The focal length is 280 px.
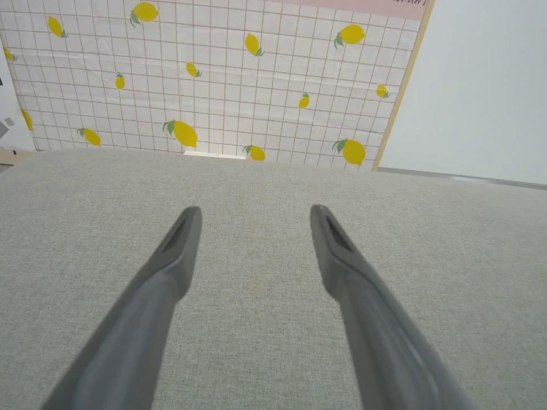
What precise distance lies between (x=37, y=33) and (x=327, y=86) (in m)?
0.908

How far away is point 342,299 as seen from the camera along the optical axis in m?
0.094

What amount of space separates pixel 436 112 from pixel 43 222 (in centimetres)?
126.5

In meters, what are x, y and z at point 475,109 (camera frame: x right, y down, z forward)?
(0.768, -0.365, 1.114)

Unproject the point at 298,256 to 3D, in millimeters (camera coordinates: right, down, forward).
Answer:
(24, 52, 293)

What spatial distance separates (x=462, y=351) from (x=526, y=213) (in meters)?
0.328

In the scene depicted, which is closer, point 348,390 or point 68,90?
point 348,390

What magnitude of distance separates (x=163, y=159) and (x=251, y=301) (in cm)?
31.1

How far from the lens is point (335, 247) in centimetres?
10.8

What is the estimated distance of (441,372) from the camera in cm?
6.4

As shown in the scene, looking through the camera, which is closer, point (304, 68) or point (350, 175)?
point (350, 175)

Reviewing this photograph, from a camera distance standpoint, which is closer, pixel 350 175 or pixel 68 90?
pixel 350 175

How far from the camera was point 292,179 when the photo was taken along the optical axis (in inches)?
17.04

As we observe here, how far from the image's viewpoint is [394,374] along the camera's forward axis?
0.219 feet

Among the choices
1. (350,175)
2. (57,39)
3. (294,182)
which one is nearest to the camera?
(294,182)

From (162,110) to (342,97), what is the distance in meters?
0.590

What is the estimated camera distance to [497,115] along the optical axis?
113.1cm

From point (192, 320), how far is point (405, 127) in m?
1.163

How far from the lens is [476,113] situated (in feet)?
3.688

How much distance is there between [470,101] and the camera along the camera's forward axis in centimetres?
109.5

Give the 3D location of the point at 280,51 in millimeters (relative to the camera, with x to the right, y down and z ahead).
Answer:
(19, -457, 822)

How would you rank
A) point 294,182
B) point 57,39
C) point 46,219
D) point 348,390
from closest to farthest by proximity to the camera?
point 348,390, point 46,219, point 294,182, point 57,39

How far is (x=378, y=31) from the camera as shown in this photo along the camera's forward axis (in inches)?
31.81
